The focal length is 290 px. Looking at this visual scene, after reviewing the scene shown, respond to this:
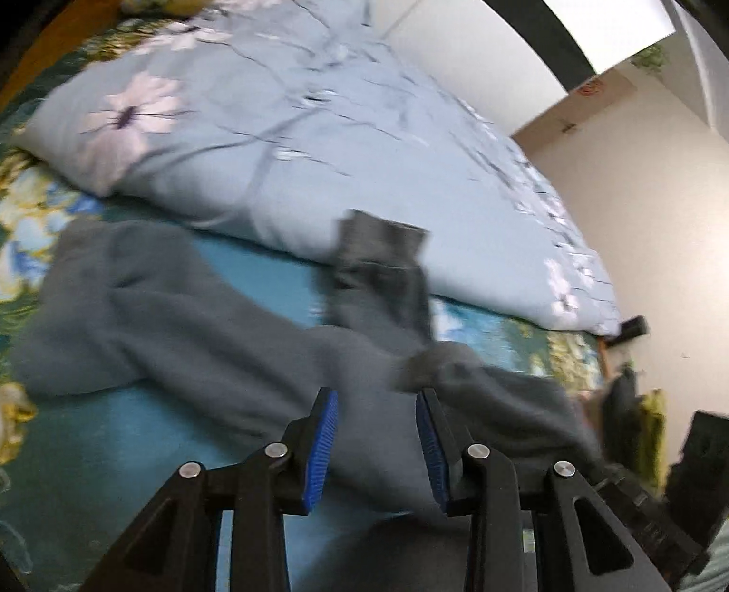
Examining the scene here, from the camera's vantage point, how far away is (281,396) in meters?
0.193

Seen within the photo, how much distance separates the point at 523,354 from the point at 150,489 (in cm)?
55.6

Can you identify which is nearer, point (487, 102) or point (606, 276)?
point (606, 276)

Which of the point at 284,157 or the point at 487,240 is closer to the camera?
the point at 284,157

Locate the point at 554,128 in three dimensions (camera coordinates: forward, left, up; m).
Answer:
(2.271, -1.995, 1.845)

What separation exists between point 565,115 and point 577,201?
1.113 m

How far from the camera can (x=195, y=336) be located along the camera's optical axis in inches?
7.30

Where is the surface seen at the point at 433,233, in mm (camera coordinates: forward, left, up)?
(365, -88, 81)

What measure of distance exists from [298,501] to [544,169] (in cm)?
326.6

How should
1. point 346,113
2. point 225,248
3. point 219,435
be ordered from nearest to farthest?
1. point 219,435
2. point 225,248
3. point 346,113

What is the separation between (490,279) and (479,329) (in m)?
0.081

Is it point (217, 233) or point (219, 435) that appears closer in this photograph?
point (219, 435)

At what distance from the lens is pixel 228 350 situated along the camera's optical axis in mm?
189

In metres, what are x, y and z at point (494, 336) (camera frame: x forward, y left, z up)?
(0.427, -0.206, -0.061)

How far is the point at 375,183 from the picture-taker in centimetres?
35.1

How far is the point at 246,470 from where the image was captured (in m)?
0.063

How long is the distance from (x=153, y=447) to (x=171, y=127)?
29.2 centimetres

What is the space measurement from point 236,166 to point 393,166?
0.228 m

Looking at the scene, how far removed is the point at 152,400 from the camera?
0.180 m

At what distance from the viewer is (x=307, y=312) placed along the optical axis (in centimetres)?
29.6

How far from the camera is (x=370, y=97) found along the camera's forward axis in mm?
490

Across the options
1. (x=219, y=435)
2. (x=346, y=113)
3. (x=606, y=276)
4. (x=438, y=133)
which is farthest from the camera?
(x=606, y=276)

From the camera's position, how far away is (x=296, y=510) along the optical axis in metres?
0.061
